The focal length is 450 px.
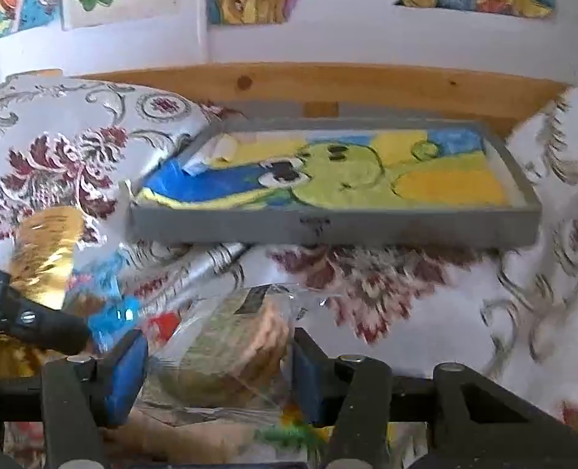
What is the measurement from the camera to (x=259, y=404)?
0.123 metres

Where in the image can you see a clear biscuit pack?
(228,347)

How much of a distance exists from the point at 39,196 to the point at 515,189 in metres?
0.478

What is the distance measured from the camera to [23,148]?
18.17 inches

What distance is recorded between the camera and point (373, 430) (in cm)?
7.0

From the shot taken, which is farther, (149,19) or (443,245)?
(149,19)

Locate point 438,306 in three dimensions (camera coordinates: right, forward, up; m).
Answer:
(0.103, 0.299, -0.049)

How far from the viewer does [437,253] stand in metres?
0.344

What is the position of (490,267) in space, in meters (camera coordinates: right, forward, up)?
(0.157, 0.328, -0.025)

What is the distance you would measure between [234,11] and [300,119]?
0.226 m

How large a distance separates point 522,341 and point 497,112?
0.346 m

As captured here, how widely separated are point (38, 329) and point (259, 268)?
0.695ft

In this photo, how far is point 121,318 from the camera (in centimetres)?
31.4

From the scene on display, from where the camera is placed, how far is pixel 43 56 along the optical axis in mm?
768

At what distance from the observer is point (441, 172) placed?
1.557 ft

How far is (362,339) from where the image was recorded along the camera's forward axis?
0.300 m

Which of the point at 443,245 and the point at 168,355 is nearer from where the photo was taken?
the point at 168,355

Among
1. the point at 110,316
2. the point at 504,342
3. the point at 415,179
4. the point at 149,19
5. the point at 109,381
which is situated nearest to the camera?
the point at 109,381
